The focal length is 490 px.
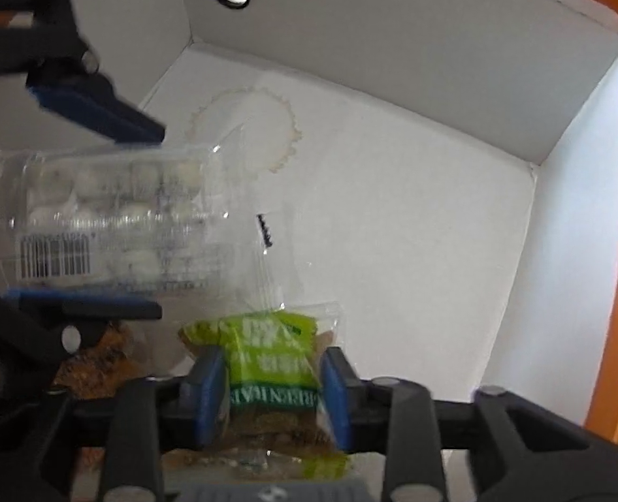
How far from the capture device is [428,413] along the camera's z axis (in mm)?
82

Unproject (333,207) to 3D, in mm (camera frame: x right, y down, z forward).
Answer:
(12, -21, 232)

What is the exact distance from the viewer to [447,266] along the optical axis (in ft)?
0.729

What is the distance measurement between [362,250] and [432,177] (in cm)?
5.4

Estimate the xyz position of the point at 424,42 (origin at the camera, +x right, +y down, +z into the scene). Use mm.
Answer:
(54, -94, 204)

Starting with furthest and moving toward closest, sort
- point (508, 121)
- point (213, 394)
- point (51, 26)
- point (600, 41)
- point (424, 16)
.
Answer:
point (508, 121), point (424, 16), point (600, 41), point (51, 26), point (213, 394)

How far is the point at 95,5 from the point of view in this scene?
178mm

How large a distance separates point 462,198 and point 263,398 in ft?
0.495

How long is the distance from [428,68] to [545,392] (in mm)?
155

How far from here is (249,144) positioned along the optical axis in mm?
244

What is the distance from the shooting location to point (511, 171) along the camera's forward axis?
0.240 meters

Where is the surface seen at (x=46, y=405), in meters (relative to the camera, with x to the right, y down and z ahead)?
(-0.047, 0.028, 0.076)

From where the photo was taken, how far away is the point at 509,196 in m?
0.235

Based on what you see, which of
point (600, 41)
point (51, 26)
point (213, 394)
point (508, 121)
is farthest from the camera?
point (508, 121)

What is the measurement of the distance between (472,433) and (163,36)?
0.796ft

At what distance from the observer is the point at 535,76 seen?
7.50 inches

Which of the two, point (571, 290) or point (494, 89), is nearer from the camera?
point (571, 290)

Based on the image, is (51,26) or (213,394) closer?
(213,394)

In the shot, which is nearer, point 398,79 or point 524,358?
point 524,358

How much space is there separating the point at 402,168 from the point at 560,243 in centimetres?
9.2

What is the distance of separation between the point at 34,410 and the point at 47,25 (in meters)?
0.121

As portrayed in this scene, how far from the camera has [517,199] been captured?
0.769ft

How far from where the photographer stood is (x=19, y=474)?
5.4 centimetres
